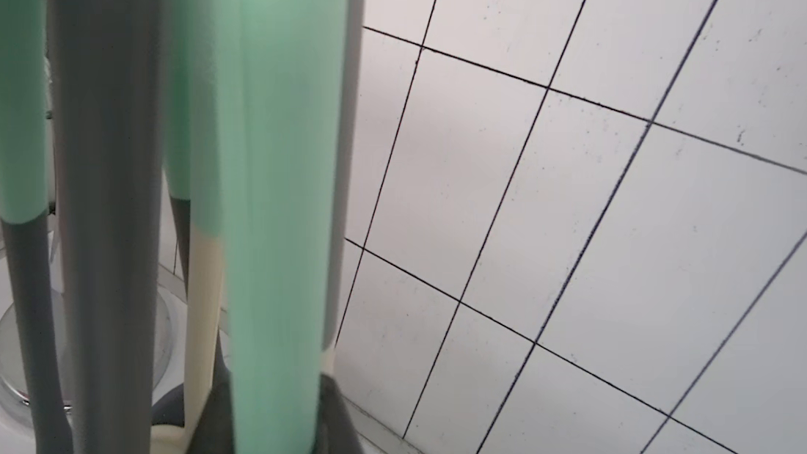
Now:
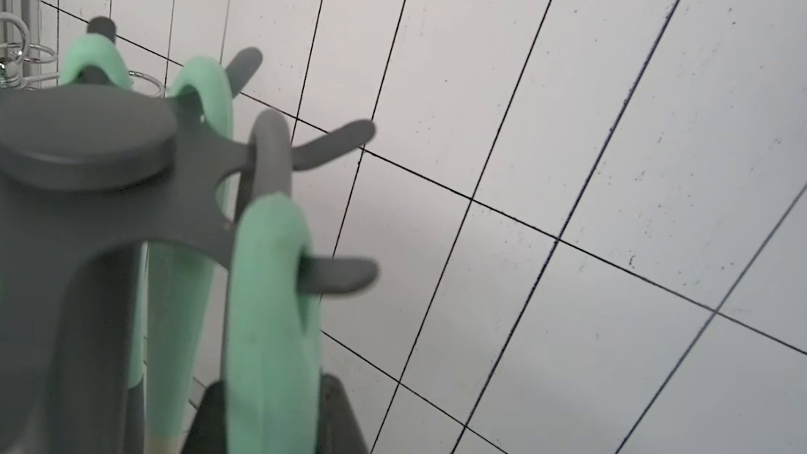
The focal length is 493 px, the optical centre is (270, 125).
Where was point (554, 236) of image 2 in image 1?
[647, 119]
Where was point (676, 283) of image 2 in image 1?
[795, 157]
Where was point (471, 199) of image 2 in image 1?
[547, 87]
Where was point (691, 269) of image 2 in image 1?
out of view
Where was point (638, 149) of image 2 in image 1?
[755, 3]
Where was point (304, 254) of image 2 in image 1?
moved
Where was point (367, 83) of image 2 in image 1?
out of view
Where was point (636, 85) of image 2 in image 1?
out of view
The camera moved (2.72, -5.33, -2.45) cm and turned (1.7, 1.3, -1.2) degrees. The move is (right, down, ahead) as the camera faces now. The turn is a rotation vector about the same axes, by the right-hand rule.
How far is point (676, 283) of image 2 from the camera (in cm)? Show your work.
Match in image 1: (795, 157)
Lens distortion: small, but non-square pixels can throw off triangulation
Depth ≈ 26.5 cm
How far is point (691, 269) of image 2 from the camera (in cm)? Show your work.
Match in image 1: out of view, so can't triangulate
Depth ≈ 26.0 cm
